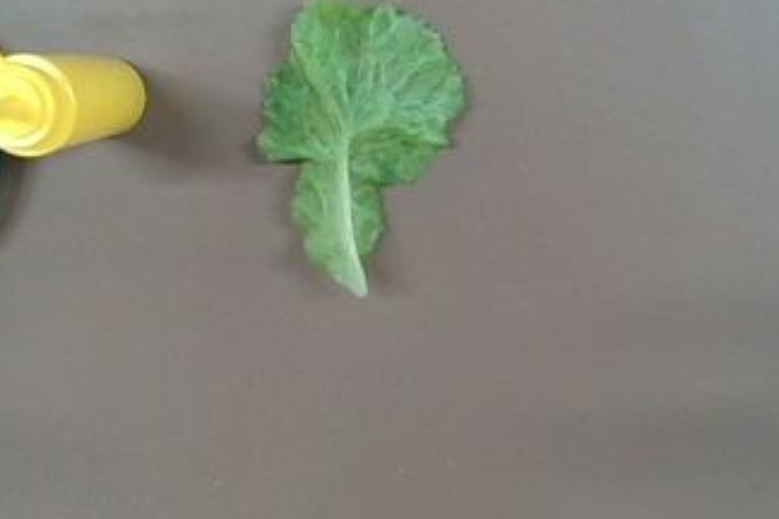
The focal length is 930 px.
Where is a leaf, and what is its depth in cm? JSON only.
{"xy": [364, 99], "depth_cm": 55.0}
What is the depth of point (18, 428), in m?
0.611
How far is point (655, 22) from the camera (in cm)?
55.1
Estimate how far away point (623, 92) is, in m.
0.560
